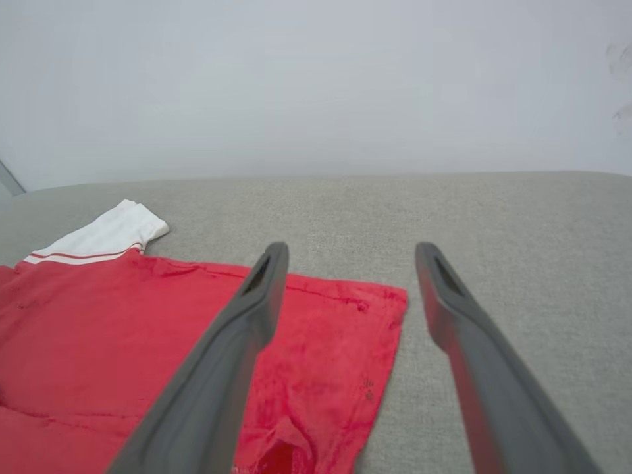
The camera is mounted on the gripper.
- Depth-wise, which is further back, the spot at (x=358, y=212) or the spot at (x=612, y=140)?
- the spot at (x=612, y=140)
- closer to camera: the spot at (x=93, y=307) or the spot at (x=10, y=268)?
- the spot at (x=93, y=307)
- Pick the nearer of the spot at (x=551, y=48) and the spot at (x=110, y=157).
- the spot at (x=551, y=48)
- Compute the depth of the spot at (x=108, y=382) in camera coordinates.
- 10.0 inches
